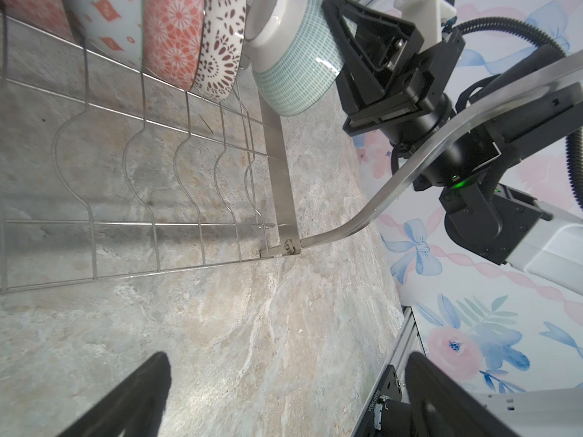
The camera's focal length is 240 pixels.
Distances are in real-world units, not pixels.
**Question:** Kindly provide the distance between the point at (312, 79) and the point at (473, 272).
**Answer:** roughly 59.2 centimeters

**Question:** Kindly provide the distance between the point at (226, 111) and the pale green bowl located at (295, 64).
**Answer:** roughly 15.2 centimeters

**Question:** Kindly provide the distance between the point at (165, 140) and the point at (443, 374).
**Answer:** roughly 28.2 centimeters

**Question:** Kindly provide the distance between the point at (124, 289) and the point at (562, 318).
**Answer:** roughly 75.9 centimeters

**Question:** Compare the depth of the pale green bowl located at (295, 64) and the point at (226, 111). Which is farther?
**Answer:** the point at (226, 111)

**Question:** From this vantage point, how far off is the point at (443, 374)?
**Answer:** roughly 7.9 centimeters

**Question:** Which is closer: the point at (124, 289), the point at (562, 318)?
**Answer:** the point at (124, 289)

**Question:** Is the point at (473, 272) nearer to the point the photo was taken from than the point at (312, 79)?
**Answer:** no

